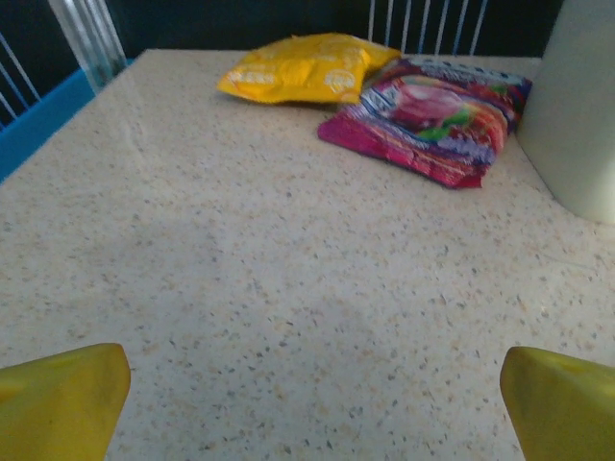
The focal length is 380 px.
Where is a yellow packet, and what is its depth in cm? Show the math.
Position in the image: (303, 67)
Edges: (230, 69), (380, 67)
Span in the image = √((380 - 230)² + (69 - 67)²) = 150 px
Physical span ≈ 13.6 cm
Distance = focal length × physical span / span in the image = 380 × 13.6 / 150 = 34.5 cm
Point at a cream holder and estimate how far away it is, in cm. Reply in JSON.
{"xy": [581, 107], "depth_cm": 21.7}
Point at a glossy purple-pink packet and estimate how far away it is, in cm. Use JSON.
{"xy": [428, 119], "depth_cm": 27.7}
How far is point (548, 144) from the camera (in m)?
0.251
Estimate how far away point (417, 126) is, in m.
0.278
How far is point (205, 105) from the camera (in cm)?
35.8
